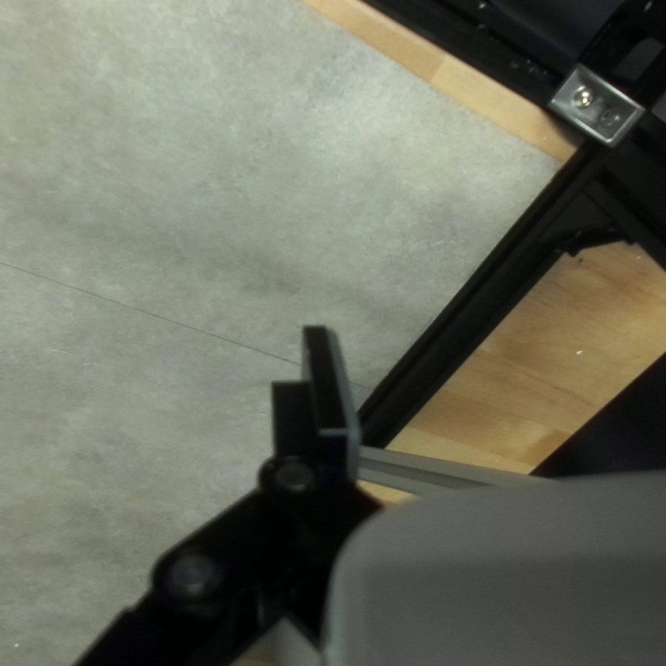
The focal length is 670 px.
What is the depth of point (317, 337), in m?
0.141
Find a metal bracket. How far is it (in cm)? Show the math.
Location: (590, 102)
Edges: (562, 83), (629, 130)
Size in pixels = sqrt((629 - 562)^2 + (130 - 83)^2) = 82 px
Physical size: about 3.5 cm
Depth = focal length * physical size / size in pixels = 670 * 3.5 / 82 = 28.6 cm
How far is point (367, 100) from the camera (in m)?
0.289
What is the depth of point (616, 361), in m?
0.411
